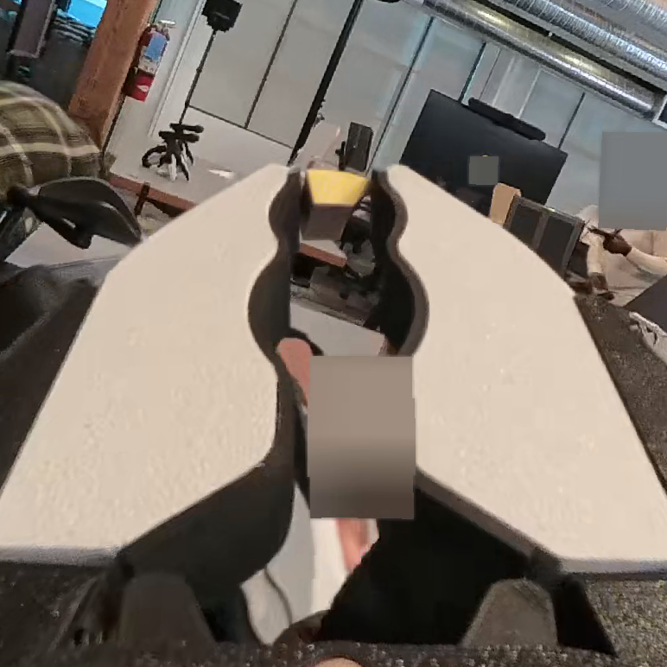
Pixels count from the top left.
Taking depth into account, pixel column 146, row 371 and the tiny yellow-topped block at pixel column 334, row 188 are 0.06 meters apart.
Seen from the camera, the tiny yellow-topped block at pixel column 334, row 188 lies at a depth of 0.13 meters.
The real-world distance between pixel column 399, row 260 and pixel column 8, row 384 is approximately 0.05 meters.
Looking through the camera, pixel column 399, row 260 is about 0.10 meters away.
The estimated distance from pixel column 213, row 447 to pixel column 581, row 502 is 0.04 meters.
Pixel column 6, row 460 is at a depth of 0.07 meters.
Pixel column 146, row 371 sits 0.08 meters from the camera.
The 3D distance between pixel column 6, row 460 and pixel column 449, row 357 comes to 0.05 meters.
